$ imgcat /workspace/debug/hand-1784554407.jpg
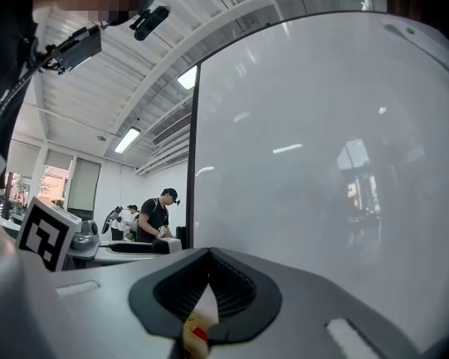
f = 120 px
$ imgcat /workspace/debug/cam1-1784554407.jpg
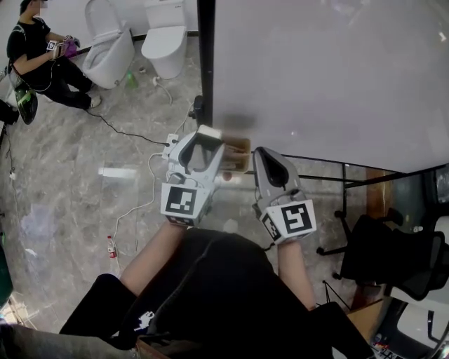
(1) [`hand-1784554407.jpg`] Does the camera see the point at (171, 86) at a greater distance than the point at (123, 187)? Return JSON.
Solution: {"estimate": false}
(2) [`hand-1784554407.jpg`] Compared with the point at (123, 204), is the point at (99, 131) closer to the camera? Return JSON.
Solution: {"estimate": true}
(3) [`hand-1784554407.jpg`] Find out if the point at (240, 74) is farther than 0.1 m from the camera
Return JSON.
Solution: {"estimate": true}
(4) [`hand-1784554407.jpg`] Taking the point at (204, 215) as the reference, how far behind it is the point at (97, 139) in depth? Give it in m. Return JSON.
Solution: {"estimate_m": 1.90}
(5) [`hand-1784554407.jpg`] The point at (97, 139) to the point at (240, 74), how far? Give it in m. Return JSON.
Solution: {"estimate_m": 3.70}
